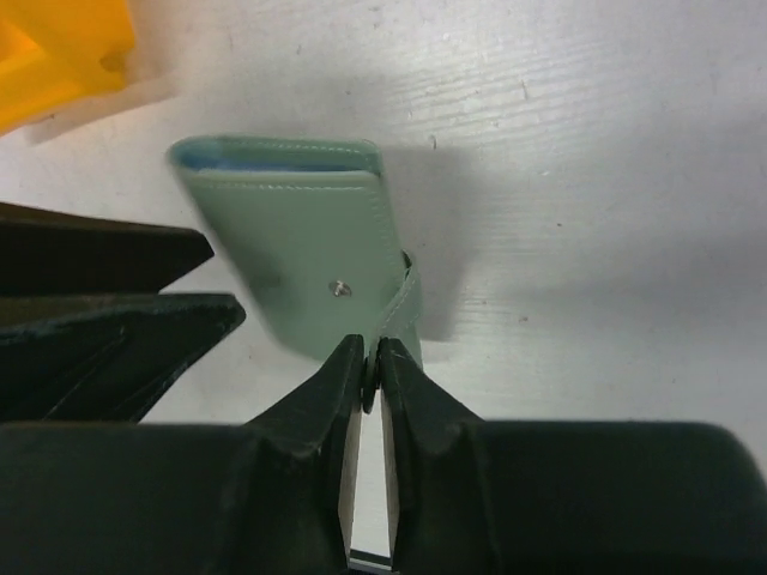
the green wallet L/R of the gripper = left
the orange bin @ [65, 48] horizontal side vs hand = left
TCP approach offset of the orange bin (meters) = 0.116
